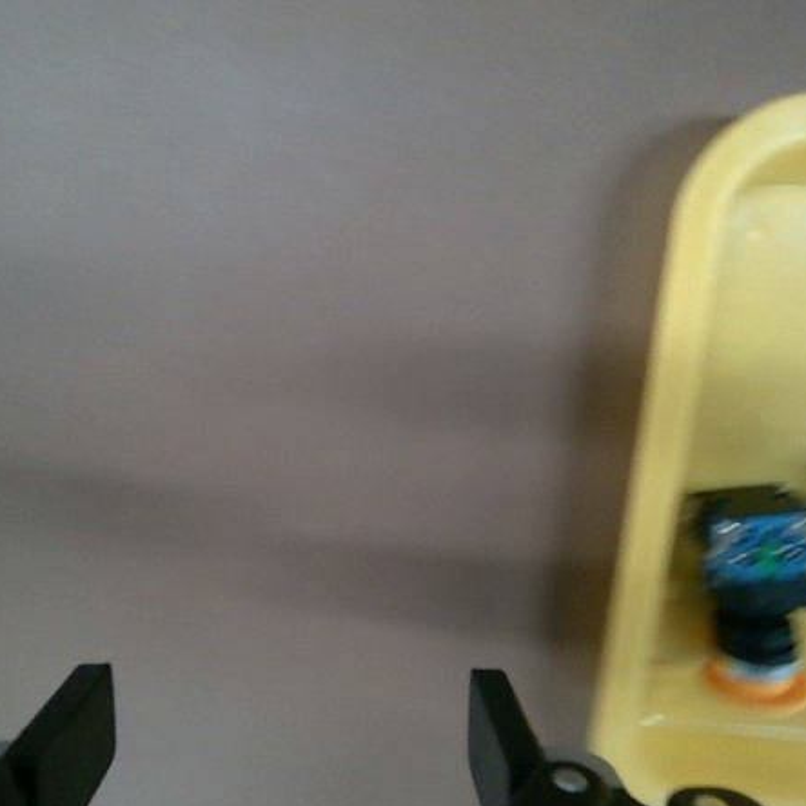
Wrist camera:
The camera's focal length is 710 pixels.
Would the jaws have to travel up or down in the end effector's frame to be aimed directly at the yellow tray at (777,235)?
up

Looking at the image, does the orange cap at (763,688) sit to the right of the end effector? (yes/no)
yes

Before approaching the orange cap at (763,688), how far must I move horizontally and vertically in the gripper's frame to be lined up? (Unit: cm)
16.9cm to the right, 4.5cm down

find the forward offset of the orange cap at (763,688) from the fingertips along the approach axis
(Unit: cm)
9.0cm

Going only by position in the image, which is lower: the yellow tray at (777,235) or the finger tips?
the finger tips

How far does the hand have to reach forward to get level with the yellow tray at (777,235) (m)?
0.084m

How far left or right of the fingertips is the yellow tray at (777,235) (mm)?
158mm to the right

